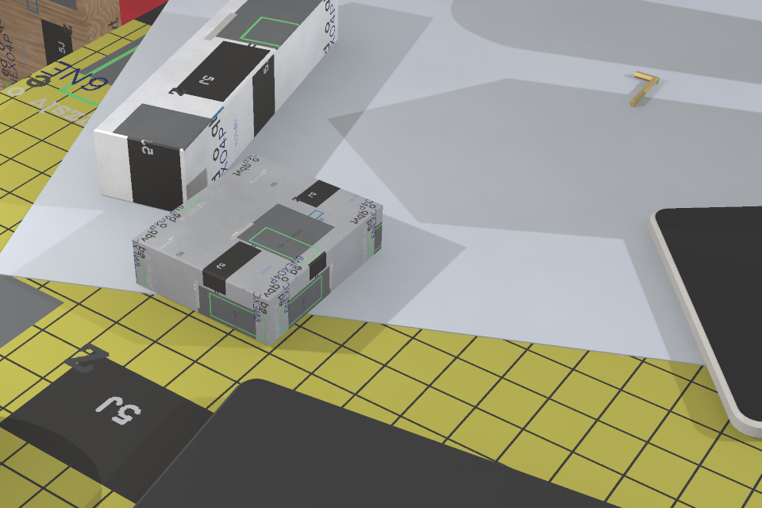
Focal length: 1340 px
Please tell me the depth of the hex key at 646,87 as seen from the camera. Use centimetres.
72.6
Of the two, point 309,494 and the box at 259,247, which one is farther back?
box at 259,247
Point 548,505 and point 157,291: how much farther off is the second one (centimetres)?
10.5
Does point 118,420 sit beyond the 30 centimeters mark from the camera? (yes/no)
Yes.
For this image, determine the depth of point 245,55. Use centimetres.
67.2
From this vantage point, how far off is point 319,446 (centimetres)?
48.8
